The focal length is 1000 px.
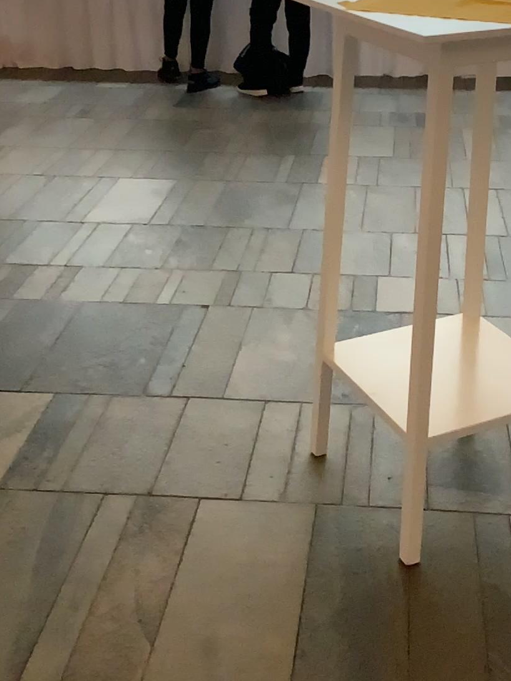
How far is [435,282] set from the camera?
2134 mm

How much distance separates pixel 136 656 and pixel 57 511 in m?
0.53

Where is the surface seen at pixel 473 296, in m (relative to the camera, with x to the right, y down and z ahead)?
(0.54, -0.11, 2.42)

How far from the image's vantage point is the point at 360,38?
1905 mm

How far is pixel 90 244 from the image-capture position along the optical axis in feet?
12.9

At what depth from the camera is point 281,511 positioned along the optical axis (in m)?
2.43

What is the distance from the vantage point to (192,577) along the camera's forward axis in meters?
2.24

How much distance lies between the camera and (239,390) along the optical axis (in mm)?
2915

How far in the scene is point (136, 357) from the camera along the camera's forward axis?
312 cm

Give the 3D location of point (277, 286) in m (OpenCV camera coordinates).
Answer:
(0.08, -0.19, 3.56)

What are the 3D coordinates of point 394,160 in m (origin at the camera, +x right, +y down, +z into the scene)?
(0.66, -0.86, 4.68)

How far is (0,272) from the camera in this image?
12.2 ft

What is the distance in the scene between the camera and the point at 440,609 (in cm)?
211

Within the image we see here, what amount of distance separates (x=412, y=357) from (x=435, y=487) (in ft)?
1.87
